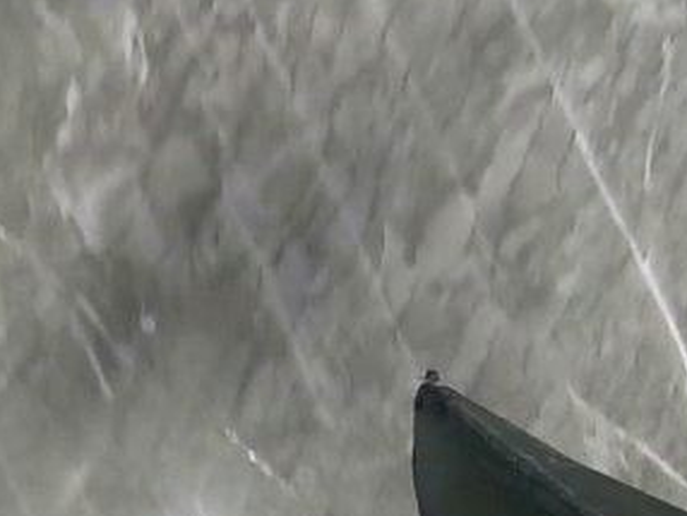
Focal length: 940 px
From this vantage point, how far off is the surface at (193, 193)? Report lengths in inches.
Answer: about 10.3 in
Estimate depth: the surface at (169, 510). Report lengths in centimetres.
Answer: about 25.6 cm
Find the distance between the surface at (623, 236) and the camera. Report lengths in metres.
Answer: about 0.300 m
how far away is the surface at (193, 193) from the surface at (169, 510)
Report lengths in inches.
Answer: about 3.5 in
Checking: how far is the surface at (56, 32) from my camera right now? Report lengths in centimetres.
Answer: about 25.2 cm
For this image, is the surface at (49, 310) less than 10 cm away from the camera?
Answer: no
